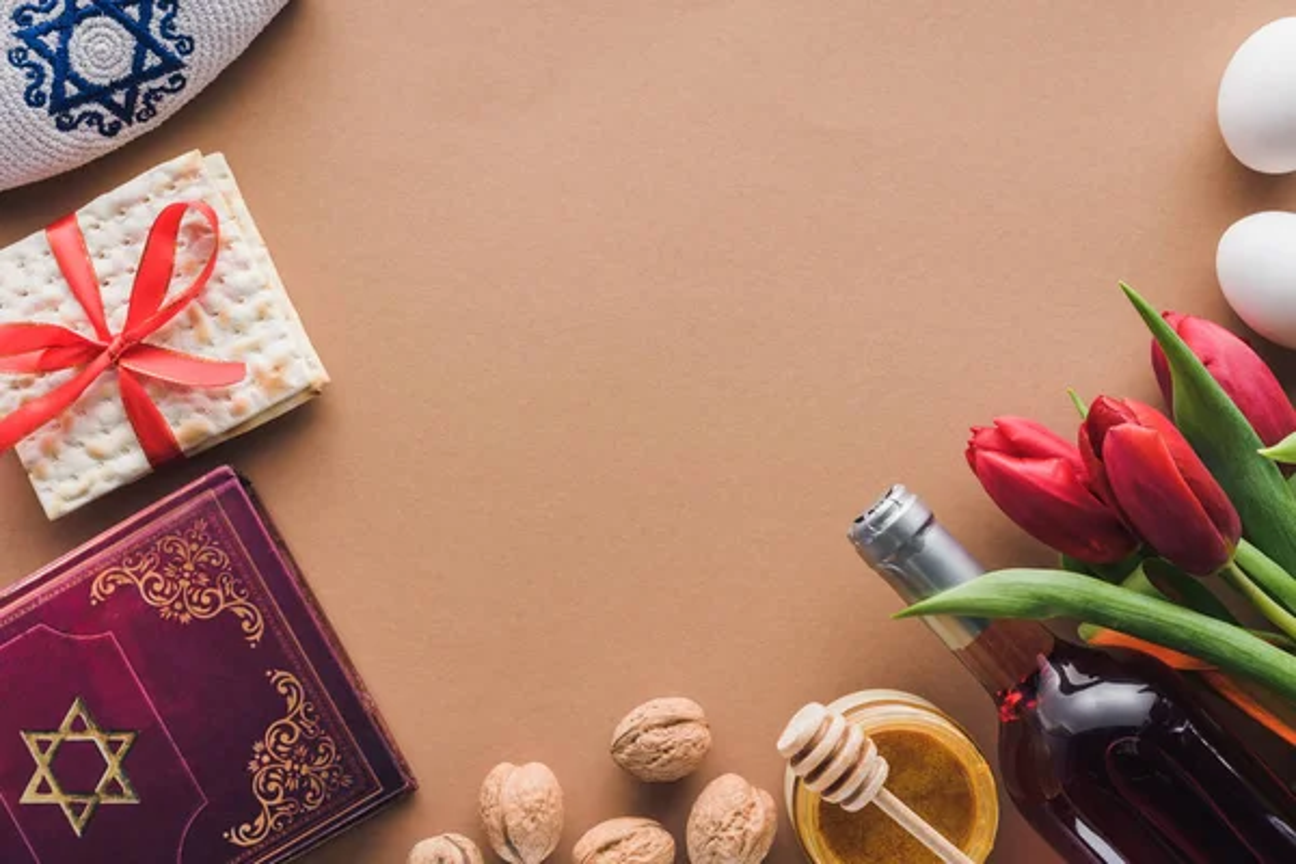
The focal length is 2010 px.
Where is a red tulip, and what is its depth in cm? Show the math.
Position in the image: (1158, 484)
Edges: (1094, 402), (1225, 562)
Apparent size = sqrt((1225 - 1094)^2 + (562 - 402)^2) = 207 px
Actual size ≈ 6.9 cm
Distance from the camera = focal length * actual size / apparent size = 2010 * 6.9 / 207 = 67.0 cm
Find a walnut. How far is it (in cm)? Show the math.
Position in the image: (662, 739)
Edges: (612, 757), (709, 726)
Apparent size = sqrt((709 - 612)^2 + (757 - 726)^2) = 102 px
Actual size ≈ 4.0 cm
Distance from the camera = focal length * actual size / apparent size = 2010 * 4.0 / 102 = 78.8 cm
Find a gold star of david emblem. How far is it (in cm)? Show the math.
Position in the image: (106, 783)
Edges: (78, 837), (81, 698)
Apparent size = sqrt((81 - 78)^2 + (837 - 698)^2) = 139 px
Actual size ≈ 5.4 cm
Distance from the camera = focal length * actual size / apparent size = 2010 * 5.4 / 139 = 78.1 cm
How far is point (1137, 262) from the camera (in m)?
0.81
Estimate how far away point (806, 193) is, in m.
0.81
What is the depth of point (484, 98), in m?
0.82
